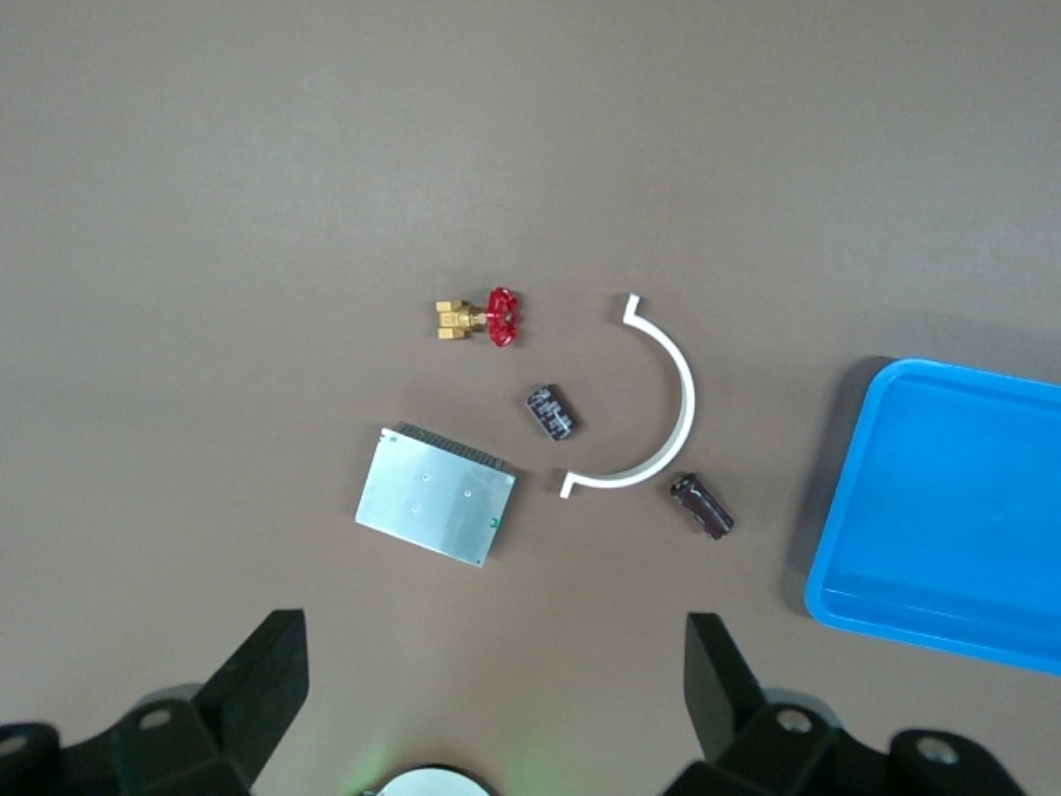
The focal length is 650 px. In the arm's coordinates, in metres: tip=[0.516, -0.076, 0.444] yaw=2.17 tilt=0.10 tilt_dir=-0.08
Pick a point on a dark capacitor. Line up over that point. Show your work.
Dark capacitor: pixel (552, 415)
Going straight down, the gripper lands at: (555, 393)
Offset right in the picture ≈ -0.002 m
Offset up in the picture ≈ -0.018 m
Picture right, in the arm's axes = (cos(yaw), sin(yaw)) = (cos(2.17), sin(2.17)) = (-0.564, 0.826)
Picture up, in the arm's axes = (-sin(yaw), cos(yaw)) = (-0.826, -0.564)
Move = offset right · picture right + offset up · picture up = -0.002 · (-0.564, 0.826) + (-0.018) · (-0.826, -0.564) = (0.016, 0.008) m
Target = tip + move = (0.516, -0.076) + (0.016, 0.008) = (0.532, -0.068) m
Distance to move = √(0.016² + 0.008²) = 0.018 m
Lined up before moving (within 0.02 m)? 0.018 < 0.02, so yes
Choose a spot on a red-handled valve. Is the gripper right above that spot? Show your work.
Red-handled valve: pixel (483, 319)
Going straight down, the gripper lands at: (555, 393)
Offset right in the picture ≈ -0.063 m
Offset up in the picture ≈ 0.069 m
Picture right, in the arm's axes = (cos(yaw), sin(yaw)) = (cos(2.17), sin(2.17)) = (-0.564, 0.826)
Picture up, in the arm's axes = (-sin(yaw), cos(yaw)) = (-0.826, -0.564)
Move = offset right · picture right + offset up · picture up = -0.063 · (-0.564, 0.826) + 0.069 · (-0.826, -0.564) = (-0.021, -0.091) m
Target = tip + move = (0.516, -0.076) + (-0.021, -0.091) = (0.495, -0.167) m
Distance to move = √((-0.021)² + (-0.091)²) = 0.093 m
Lined up (within 0.02 m)? 0.093 ≥ 0.02, so no
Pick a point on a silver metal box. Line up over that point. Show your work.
Silver metal box: pixel (435, 498)
Going straight down, the gripper lands at: (555, 393)
Offset right in the picture ≈ -0.113 m
Offset up in the picture ≈ -0.094 m
Picture right, in the arm's axes = (cos(yaw), sin(yaw)) = (cos(2.17), sin(2.17)) = (-0.564, 0.826)
Picture up, in the arm's axes = (-sin(yaw), cos(yaw)) = (-0.826, -0.564)
Move = offset right · picture right + offset up · picture up = -0.113 · (-0.564, 0.826) + (-0.094) · (-0.826, -0.564) = (0.141, -0.040) m
Target = tip + move = (0.516, -0.076) + (0.141, -0.040) = (0.657, -0.116) m
Distance to move = √(0.141² + (-0.040)²) = 0.147 m
Lined up before moving (within 0.02 m)? 0.147 ≥ 0.02, so no
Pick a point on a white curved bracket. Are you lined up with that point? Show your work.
White curved bracket: pixel (688, 400)
Going straight down, the gripper lands at: (555, 393)
Offset right in the picture ≈ 0.120 m
Offset up in the picture ≈ -0.007 m
Picture right, in the arm's axes = (cos(yaw), sin(yaw)) = (cos(2.17), sin(2.17)) = (-0.564, 0.826)
Picture up, in the arm's axes = (-sin(yaw), cos(yaw)) = (-0.826, -0.564)
Move = offset right · picture right + offset up · picture up = 0.120 · (-0.564, 0.826) + (-0.007) · (-0.826, -0.564) = (-0.062, 0.103) m
Target = tip + move = (0.516, -0.076) + (-0.062, 0.103) = (0.454, 0.027) m
Distance to move = √((-0.062)² + 0.103²) = 0.120 m
Lined up (within 0.02 m)? 0.120 ≥ 0.02, so no
